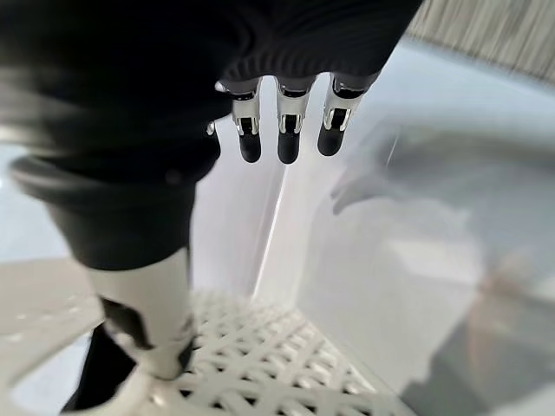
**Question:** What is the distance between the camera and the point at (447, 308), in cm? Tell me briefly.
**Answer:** From where the picture was taken, the point at (447, 308) is about 13.4 cm away.

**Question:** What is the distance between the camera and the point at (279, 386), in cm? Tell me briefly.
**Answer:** From where the picture was taken, the point at (279, 386) is about 9.8 cm away.

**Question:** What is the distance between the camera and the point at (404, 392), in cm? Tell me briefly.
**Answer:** From where the picture was taken, the point at (404, 392) is about 14.1 cm away.

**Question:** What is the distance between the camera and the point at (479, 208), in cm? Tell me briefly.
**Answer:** From where the picture was taken, the point at (479, 208) is about 13.9 cm away.

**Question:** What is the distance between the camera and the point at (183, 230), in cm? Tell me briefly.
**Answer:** From where the picture was taken, the point at (183, 230) is about 6.6 cm away.

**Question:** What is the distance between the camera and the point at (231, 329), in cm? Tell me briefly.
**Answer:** From where the picture was taken, the point at (231, 329) is about 13.6 cm away.

